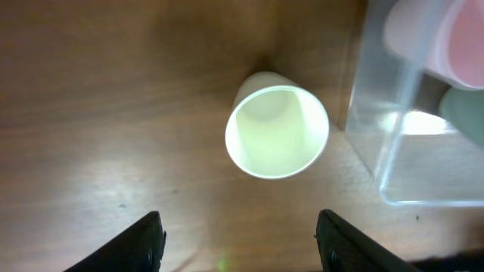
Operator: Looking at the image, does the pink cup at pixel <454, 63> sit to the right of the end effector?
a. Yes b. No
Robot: a.
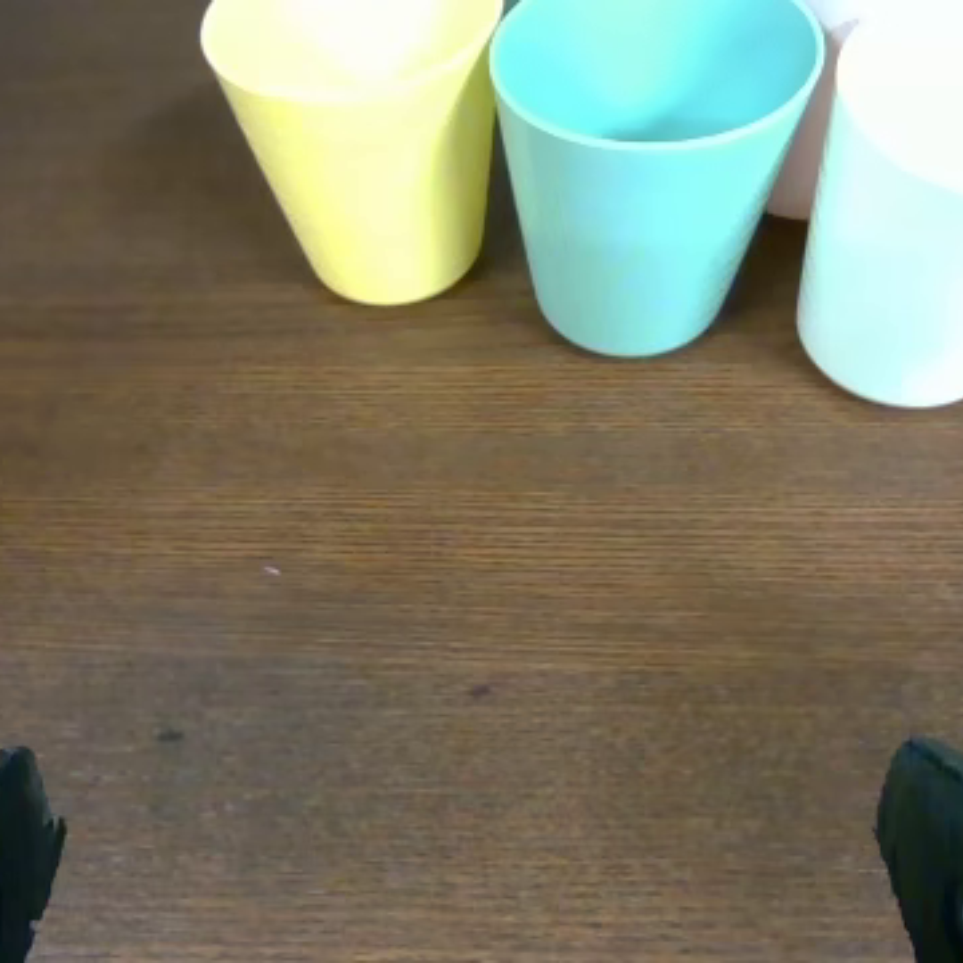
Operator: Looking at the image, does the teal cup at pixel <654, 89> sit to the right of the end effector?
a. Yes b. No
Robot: a.
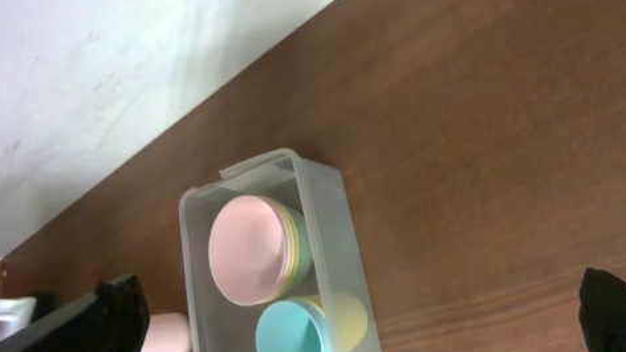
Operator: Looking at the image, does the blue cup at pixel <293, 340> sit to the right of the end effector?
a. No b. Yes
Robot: a.
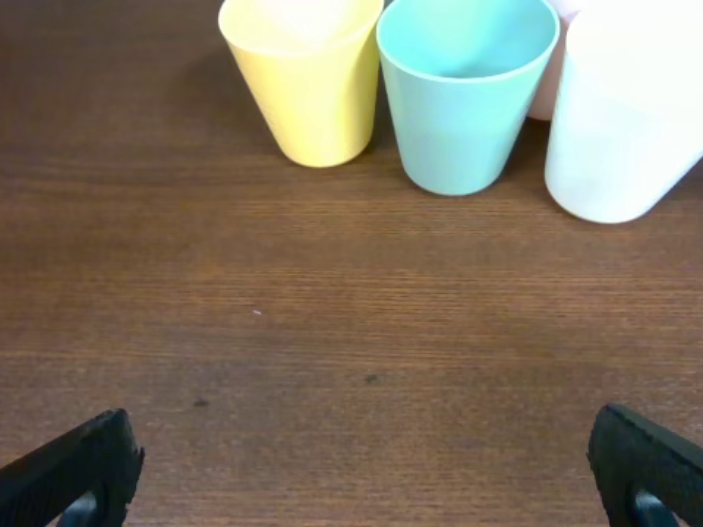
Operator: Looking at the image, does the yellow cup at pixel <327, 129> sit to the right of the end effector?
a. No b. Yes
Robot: a.
